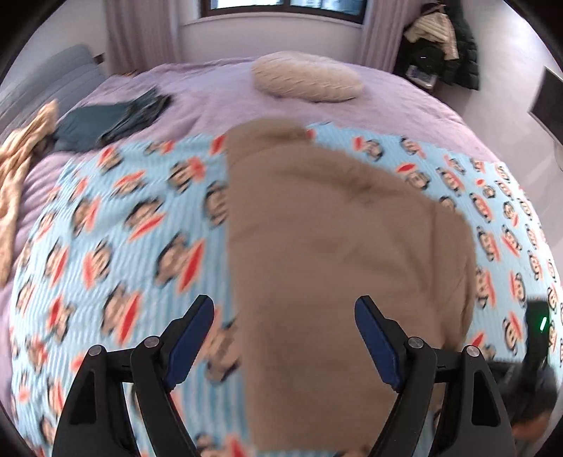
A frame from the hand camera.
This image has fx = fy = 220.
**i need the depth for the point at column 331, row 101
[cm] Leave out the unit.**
54

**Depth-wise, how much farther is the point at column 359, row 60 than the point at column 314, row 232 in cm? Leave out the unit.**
100

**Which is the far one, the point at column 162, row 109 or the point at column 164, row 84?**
point at column 164, row 84

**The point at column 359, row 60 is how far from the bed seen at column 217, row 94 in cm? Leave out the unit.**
136

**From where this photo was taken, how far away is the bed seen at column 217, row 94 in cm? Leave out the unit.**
57

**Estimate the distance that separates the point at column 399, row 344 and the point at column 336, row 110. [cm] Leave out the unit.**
60

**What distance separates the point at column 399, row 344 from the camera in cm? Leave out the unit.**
7

